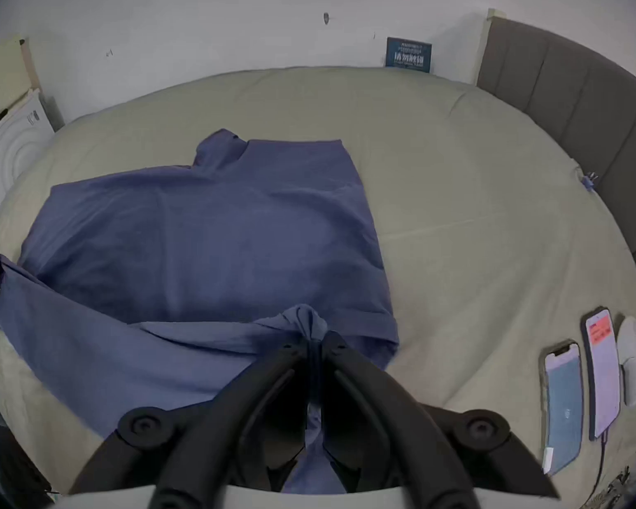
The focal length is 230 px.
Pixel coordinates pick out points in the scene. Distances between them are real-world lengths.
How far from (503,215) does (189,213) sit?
1.163 ft

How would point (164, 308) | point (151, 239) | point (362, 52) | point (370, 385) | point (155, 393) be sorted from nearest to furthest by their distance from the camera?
point (370, 385) → point (155, 393) → point (164, 308) → point (151, 239) → point (362, 52)

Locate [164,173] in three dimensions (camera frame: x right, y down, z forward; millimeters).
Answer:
(-195, -97, 242)

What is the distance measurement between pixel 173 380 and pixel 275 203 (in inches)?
6.98

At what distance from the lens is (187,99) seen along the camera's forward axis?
1.589 ft

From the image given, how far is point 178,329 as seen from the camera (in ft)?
0.501

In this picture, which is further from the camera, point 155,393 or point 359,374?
point 155,393

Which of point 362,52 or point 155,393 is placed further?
point 362,52

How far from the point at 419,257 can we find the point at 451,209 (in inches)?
3.14

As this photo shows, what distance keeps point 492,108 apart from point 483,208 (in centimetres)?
42.5

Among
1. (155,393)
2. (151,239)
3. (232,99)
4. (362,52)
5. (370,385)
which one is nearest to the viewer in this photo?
(370,385)

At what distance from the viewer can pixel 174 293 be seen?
17.8 cm

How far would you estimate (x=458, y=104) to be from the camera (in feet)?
1.313

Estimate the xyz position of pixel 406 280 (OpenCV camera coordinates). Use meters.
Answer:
(0.076, 0.023, 0.191)

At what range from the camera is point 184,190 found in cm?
23.4

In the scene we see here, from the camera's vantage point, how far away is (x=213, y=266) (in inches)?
7.48

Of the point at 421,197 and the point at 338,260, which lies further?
the point at 421,197

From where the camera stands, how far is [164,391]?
135mm

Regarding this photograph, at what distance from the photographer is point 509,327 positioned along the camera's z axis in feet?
0.517

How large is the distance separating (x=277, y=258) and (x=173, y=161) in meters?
0.263

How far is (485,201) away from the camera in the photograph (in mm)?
233

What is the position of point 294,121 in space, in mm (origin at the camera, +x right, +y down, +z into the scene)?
(-40, -221, 348)

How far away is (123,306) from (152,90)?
104.2 cm
